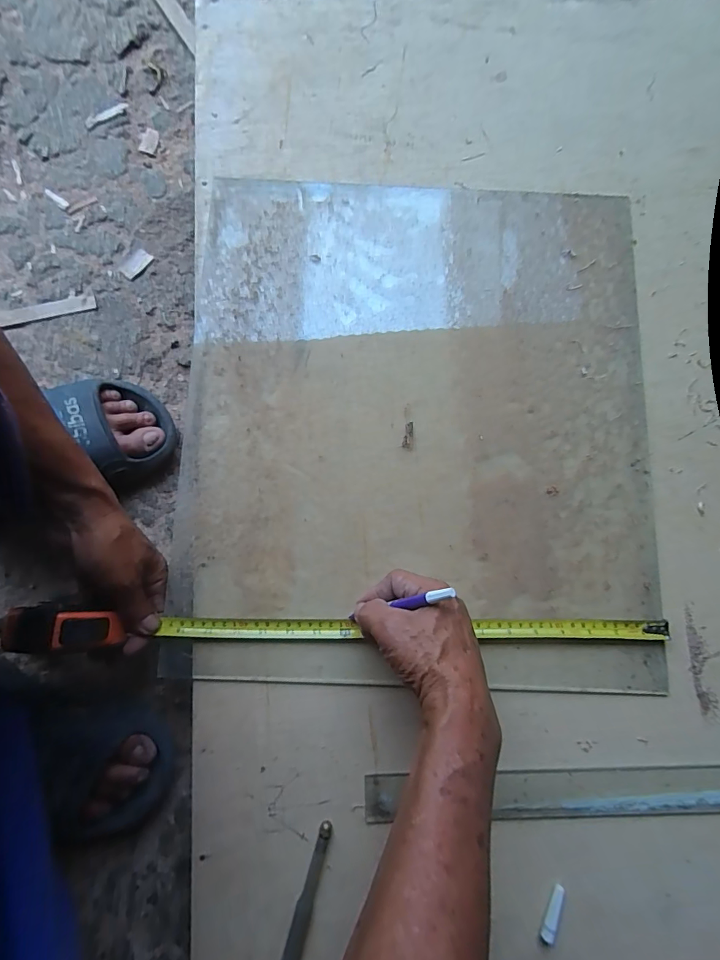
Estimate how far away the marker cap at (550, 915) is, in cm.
36.0
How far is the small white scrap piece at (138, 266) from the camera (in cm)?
53.4
